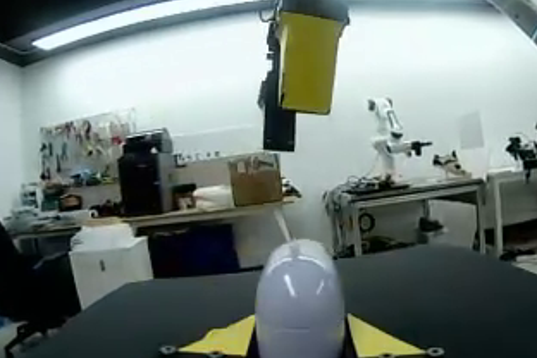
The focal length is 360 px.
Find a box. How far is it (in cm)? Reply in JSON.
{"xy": [257, 171], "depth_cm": 246.5}
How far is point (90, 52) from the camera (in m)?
3.05
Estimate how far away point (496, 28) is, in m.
3.25
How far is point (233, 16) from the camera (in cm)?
313.0
